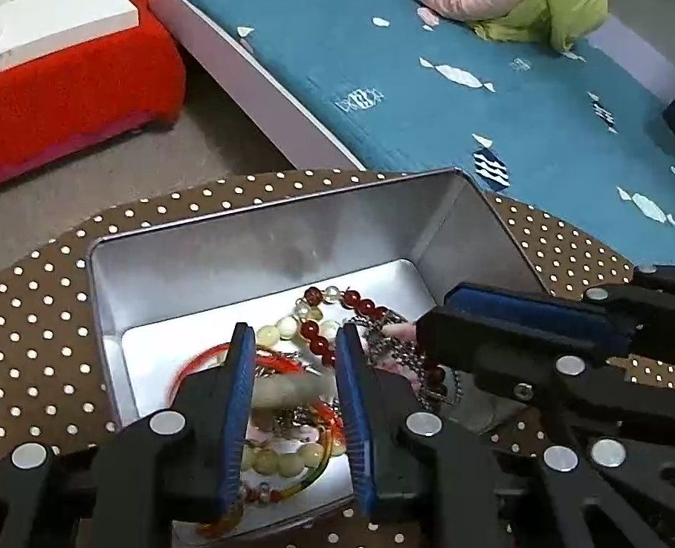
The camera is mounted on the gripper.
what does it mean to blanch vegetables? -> boil briefly, then cool in ice water
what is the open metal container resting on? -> a brown polka dot surface
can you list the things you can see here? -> there's a metal box of beaded jewelry on a brown dotted surface, a bed with a teal fish print cover, something covered in red with a white object on top, and black and blue gripper fingers.
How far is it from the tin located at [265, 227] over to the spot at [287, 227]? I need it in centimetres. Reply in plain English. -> Between the tin located at [265, 227] and the spot at [287, 227], the distance is 0.9 cm.
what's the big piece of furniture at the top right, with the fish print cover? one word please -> bed
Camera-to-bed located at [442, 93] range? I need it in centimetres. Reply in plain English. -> The z-distance from the camera to the bed located at [442, 93] is 82.9 cm.
